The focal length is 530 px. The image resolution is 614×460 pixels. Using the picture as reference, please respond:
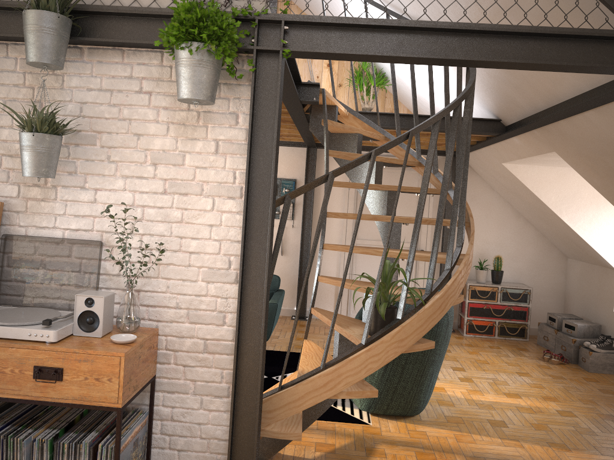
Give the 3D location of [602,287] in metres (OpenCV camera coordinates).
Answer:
(3.45, 0.94, 6.20)

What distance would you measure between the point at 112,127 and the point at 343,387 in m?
1.78

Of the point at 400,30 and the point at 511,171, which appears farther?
the point at 511,171

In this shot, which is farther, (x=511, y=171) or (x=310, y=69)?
(x=310, y=69)

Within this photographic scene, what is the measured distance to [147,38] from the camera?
103 inches

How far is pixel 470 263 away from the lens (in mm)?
3362

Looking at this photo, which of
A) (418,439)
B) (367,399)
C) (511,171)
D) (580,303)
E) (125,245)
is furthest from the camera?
(580,303)

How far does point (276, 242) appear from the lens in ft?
9.20

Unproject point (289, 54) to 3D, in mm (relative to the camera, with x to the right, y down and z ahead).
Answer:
(-82, -733, 2540)

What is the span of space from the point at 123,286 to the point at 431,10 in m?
3.06

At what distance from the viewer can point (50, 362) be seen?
2228 millimetres

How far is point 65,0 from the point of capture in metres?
2.51

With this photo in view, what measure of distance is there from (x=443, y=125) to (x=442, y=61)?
251 cm

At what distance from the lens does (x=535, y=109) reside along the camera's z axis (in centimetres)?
414

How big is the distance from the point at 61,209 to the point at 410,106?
5.26 meters

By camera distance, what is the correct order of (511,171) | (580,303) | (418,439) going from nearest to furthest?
(418,439), (511,171), (580,303)

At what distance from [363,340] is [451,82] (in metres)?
3.12

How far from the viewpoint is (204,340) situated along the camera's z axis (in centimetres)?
266

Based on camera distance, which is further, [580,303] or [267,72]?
[580,303]

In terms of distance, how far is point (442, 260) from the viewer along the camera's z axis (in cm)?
338

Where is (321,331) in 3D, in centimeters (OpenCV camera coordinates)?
(18, 156, 665)

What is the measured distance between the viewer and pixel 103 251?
2.68m

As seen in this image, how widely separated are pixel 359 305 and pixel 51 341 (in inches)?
214
